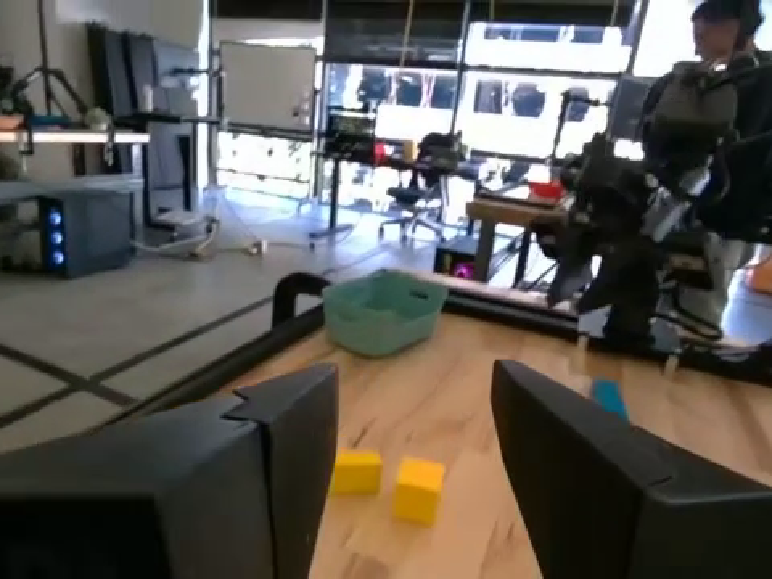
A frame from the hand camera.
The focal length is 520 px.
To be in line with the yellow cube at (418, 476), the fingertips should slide 25 millimeters to the right.
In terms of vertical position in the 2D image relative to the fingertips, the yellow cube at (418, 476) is further down.
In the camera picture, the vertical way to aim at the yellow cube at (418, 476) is down.
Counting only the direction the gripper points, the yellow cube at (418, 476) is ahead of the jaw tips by 194 millimeters.
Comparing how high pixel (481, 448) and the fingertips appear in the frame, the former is lower.
